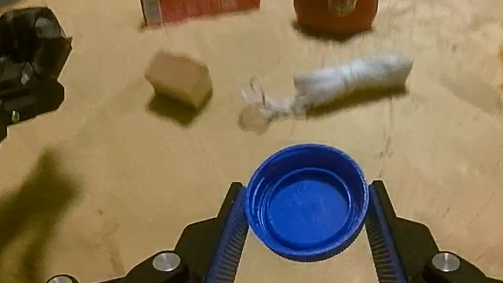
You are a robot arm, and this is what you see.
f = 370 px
Suppose the picture is mirrored left-to-right. Is the tan block @ (178, 80) then to the left or right of the blue bottle cap @ (307, 208)?

Right.

Were the tan block @ (178, 80) swapped with the blue bottle cap @ (307, 208), would the tan block @ (178, 80) move toward the right side of the frame?

Yes.

